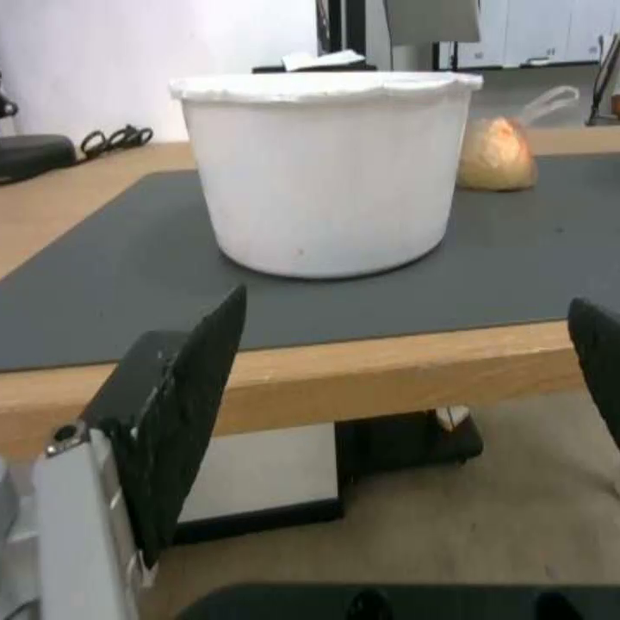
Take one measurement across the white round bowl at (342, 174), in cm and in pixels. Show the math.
Actual size ≈ 18.5 cm
Edges: (199, 176), (457, 173)
Size in the image = √((457 − 199)² + (176 − 173)²) = 258 px
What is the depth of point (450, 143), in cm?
29.4
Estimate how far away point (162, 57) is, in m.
0.74
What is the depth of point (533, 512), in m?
1.14
